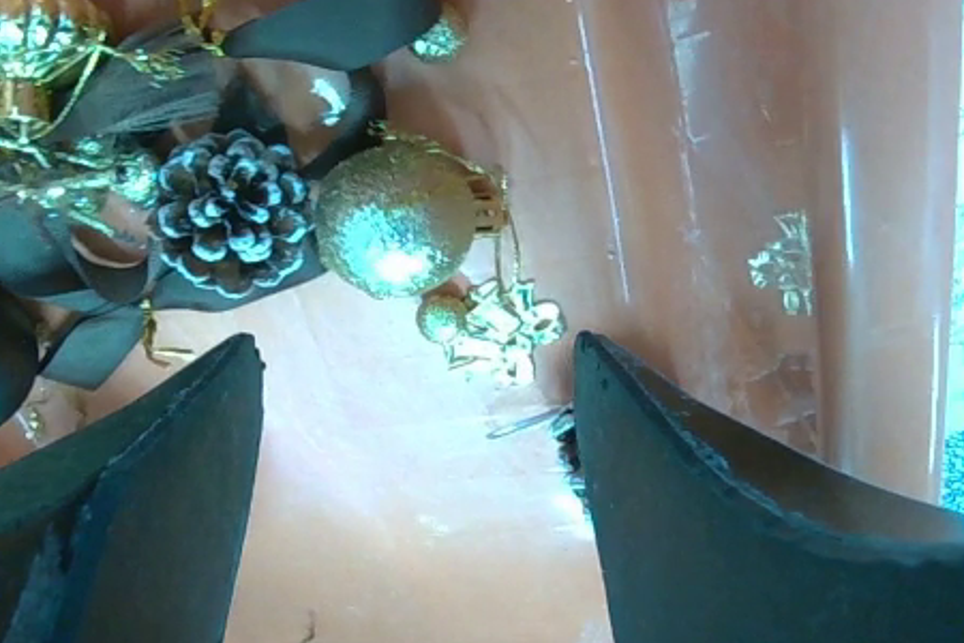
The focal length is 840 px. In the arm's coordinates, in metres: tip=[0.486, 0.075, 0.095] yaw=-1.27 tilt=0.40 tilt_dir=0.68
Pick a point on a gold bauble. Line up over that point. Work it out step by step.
Gold bauble: pixel (397, 211)
Where the gripper would land: (450, 223)
Error right in the picture ≈ -0.012 m
Error up in the picture ≈ 0.005 m
Picture right, in the arm's axes = (cos(yaw), sin(yaw)) = (cos(-1.27), sin(-1.27)) = (0.296, -0.955)
Picture up, in the arm's axes = (-sin(yaw), cos(yaw)) = (0.955, 0.296)
Move = error right × picture right + error up × picture up = -0.012 × (0.296, -0.955) + 0.005 × (0.955, 0.296) = (0.001, 0.013) m
Target = tip + move = (0.486, 0.075) + (0.001, 0.013) = (0.487, 0.088) m
Distance to move = √(0.001² + 0.013²) = 0.013 m
Lined up before the move (within 0.02 m)? 0.013 < 0.02, so yes
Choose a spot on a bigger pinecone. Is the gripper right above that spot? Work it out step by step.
Bigger pinecone: pixel (234, 221)
Where the gripper would land: (450, 223)
Error right in the picture ≈ -0.052 m
Error up in the picture ≈ -0.002 m
Picture right, in the arm's axes = (cos(yaw), sin(yaw)) = (cos(-1.27), sin(-1.27)) = (0.296, -0.955)
Picture up, in the arm's axes = (-sin(yaw), cos(yaw)) = (0.955, 0.296)
Move = error right × picture right + error up × picture up = -0.052 × (0.296, -0.955) + (-0.002) × (0.955, 0.296) = (-0.017, 0.049) m
Target = tip + move = (0.486, 0.075) + (-0.017, 0.049) = (0.469, 0.124) m
Distance to move = √((-0.017)² + 0.049²) = 0.052 m
Lined up (within 0.02 m)? 0.052 ≥ 0.02, so no
